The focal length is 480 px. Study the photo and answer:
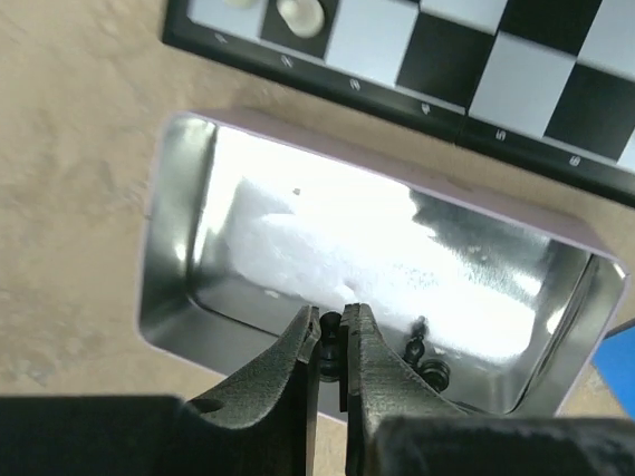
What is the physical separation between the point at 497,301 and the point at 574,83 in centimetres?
10.4

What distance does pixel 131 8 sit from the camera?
240 millimetres

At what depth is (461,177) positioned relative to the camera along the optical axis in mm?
215

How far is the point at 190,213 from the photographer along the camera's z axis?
248 mm

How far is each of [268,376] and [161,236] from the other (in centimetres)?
15.4

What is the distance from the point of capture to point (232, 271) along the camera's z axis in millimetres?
264

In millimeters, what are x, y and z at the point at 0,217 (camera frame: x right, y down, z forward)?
(-188, -12, 304)

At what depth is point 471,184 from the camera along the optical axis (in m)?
0.210

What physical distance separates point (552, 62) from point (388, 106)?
67mm

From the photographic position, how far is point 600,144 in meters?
0.181

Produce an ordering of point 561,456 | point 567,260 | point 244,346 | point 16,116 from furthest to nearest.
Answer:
1. point 16,116
2. point 244,346
3. point 567,260
4. point 561,456

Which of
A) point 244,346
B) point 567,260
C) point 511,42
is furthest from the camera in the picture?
point 244,346

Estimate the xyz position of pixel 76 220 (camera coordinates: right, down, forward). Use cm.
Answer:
(-13.7, -1.0, 28.8)

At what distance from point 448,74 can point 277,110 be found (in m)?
0.084

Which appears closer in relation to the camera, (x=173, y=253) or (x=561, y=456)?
(x=561, y=456)

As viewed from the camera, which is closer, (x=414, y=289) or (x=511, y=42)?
(x=511, y=42)

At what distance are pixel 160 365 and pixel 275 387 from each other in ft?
0.794

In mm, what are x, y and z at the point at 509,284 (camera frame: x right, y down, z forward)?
(92, 22, 221)

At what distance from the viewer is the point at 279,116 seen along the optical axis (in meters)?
0.233

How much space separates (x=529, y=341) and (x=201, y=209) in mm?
179

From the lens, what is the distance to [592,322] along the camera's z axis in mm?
183

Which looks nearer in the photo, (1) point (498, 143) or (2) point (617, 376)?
(1) point (498, 143)

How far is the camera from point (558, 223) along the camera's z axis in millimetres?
183
